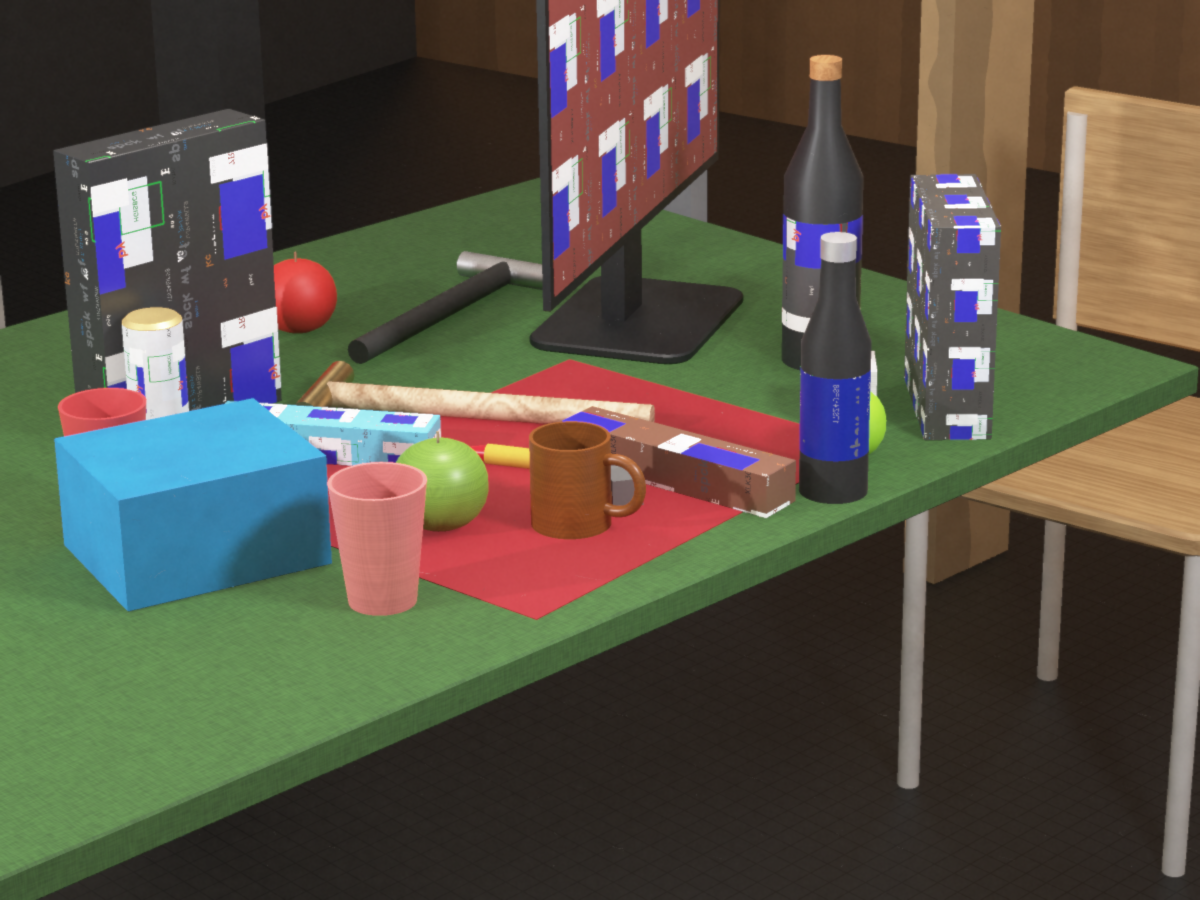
A straight line from the spot at x=760, y=206 to the hammer at x=449, y=301 would be 3.2 m long.
The depth of the hammer at x=449, y=301 is 2.8 m.
The distance from the camera to the box at x=951, y=306 is 2.5 m.
